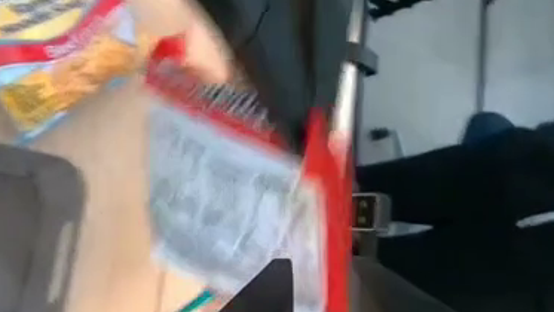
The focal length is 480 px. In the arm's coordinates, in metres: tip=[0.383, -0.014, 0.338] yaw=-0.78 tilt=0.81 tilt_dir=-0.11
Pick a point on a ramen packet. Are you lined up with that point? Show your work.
Ramen packet: pixel (250, 201)
Spot straight below the gripper: (166, 264)
Error right in the picture ≈ 0.009 m
Error up in the picture ≈ 0.020 m
Picture right, in the arm's axes = (cos(yaw), sin(yaw)) = (cos(-0.78), sin(-0.78)) = (0.711, -0.703)
Picture up, in the arm's axes = (-sin(yaw), cos(yaw)) = (0.703, 0.711)
Move = error right × picture right + error up × picture up = 0.009 × (0.711, -0.703) + 0.020 × (0.703, 0.711) = (0.020, 0.008) m
Goal = tip + move = (0.383, -0.014) + (0.020, 0.008) = (0.403, -0.006) m
Length of the move = √(0.020² + 0.008²) = 0.022 m
Lined up (within 0.02 m)? 0.022 ≥ 0.02, so no
